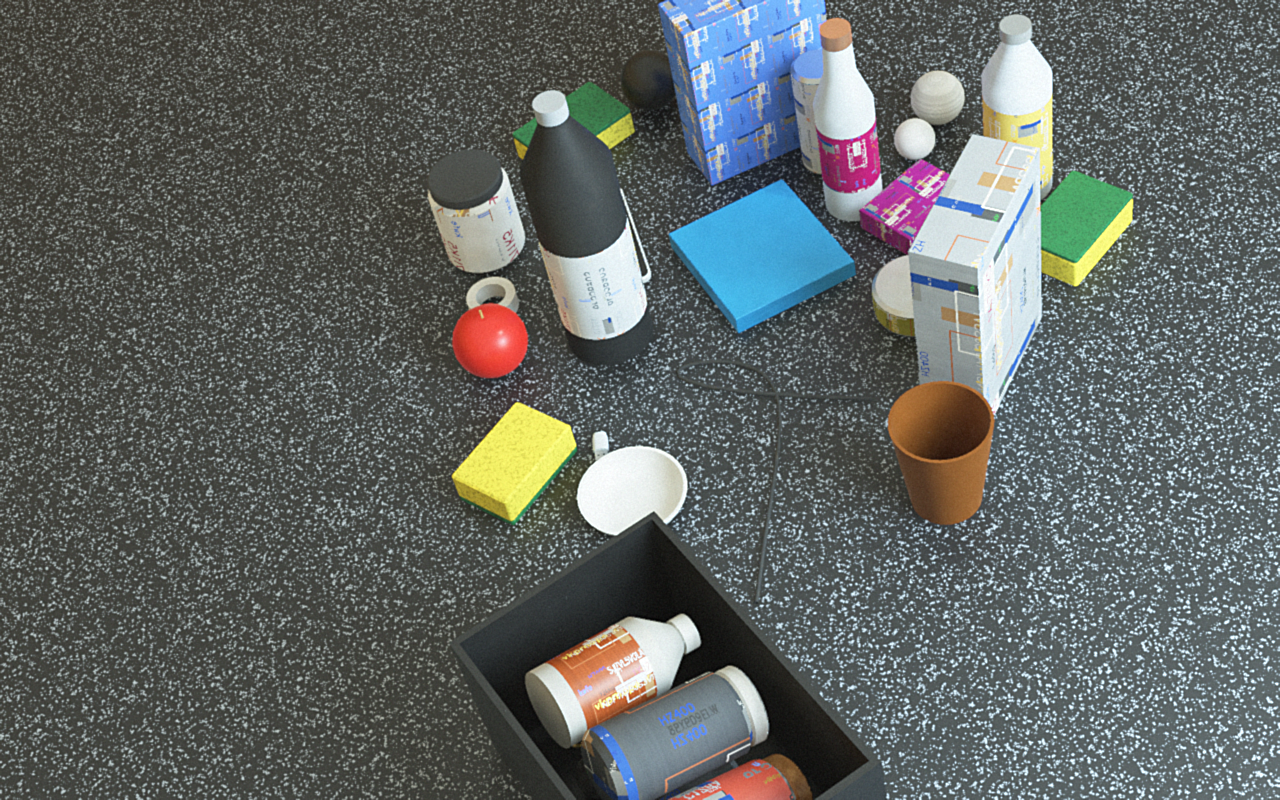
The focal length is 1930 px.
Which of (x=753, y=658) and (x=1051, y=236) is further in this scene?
(x=1051, y=236)

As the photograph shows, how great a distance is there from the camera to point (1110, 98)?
2055 mm

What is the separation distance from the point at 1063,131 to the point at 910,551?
56.0 cm

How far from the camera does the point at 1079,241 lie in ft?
6.163

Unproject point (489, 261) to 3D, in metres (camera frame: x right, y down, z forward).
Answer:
(-0.158, -0.145, 2.024)

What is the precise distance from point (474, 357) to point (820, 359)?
1.115ft

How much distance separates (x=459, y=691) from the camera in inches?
67.28

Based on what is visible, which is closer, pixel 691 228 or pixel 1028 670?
pixel 1028 670

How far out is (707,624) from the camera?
1613 millimetres

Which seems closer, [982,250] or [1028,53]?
[982,250]

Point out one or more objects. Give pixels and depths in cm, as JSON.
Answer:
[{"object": "box", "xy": [904, 205], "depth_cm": 196.5}]

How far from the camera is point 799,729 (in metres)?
1.536

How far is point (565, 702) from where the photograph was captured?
58.44 inches

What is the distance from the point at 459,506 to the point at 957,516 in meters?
0.472

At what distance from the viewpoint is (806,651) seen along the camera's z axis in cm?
167.6

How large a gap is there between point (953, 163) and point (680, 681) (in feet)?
2.220

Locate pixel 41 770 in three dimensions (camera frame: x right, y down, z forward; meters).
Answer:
(-0.537, 0.332, 1.729)

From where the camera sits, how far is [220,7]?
7.958 feet
